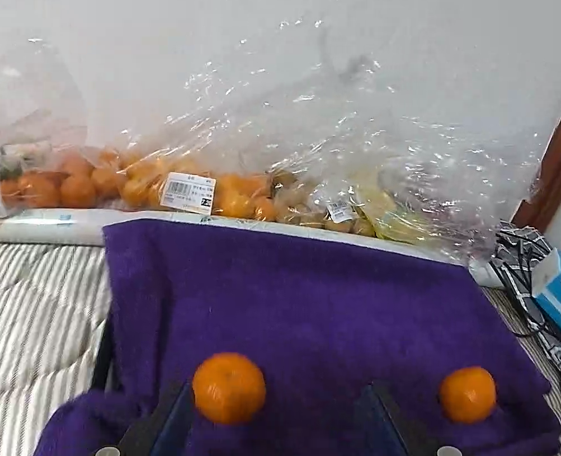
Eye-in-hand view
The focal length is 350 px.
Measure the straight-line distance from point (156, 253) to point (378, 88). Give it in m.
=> 0.332 m.
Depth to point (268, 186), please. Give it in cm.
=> 37.8 cm.
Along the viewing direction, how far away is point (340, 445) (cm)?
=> 17.5 cm.
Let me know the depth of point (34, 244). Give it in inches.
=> 10.4 in.
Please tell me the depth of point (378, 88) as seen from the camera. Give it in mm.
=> 403 mm.
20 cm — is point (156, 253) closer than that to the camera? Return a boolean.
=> False
